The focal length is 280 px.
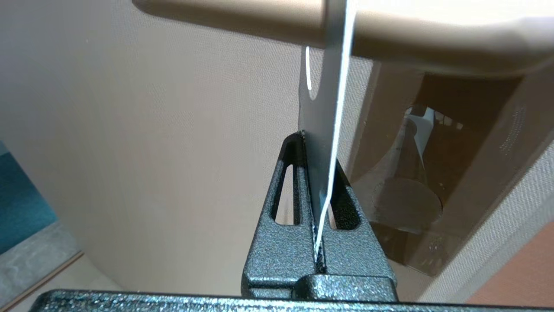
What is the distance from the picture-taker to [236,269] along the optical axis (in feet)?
1.224

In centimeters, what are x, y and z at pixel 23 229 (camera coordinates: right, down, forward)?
(-104.9, 30.2, 114.0)

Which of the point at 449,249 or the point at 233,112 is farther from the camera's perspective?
the point at 233,112

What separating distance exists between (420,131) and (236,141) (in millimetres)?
143

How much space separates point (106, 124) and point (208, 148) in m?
0.168

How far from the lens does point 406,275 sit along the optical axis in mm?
204

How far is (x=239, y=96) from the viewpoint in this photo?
204mm

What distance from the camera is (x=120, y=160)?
1.230ft

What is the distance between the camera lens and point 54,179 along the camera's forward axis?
2.038 ft

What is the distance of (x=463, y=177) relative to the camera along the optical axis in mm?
135

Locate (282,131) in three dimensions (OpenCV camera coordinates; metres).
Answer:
(0.003, -0.018, 0.201)

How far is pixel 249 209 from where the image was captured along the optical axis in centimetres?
27.8

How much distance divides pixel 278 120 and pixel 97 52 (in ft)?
0.663

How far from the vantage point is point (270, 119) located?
0.659ft

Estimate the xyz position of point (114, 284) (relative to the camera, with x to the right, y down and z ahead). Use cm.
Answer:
(-58.1, 45.2, 98.0)

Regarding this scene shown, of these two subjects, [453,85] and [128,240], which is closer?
[453,85]

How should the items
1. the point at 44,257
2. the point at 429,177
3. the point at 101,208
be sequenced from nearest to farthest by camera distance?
the point at 429,177 < the point at 101,208 < the point at 44,257

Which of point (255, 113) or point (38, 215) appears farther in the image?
point (38, 215)

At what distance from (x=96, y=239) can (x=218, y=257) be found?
0.544 m

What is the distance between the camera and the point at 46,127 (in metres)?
0.462

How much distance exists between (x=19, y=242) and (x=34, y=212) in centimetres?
14.7

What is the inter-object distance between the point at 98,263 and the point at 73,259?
20.4cm

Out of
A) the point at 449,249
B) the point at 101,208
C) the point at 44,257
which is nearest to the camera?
the point at 449,249
